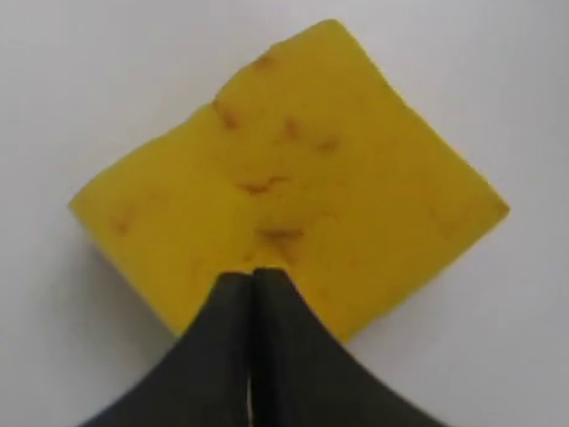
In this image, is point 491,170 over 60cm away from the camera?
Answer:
No
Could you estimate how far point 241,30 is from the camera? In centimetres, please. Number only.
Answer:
26.6
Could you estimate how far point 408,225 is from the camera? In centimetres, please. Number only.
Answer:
21.3
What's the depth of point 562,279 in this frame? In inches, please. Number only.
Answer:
11.0
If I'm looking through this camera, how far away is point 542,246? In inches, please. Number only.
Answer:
11.0
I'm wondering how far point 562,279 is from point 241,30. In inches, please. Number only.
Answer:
7.0
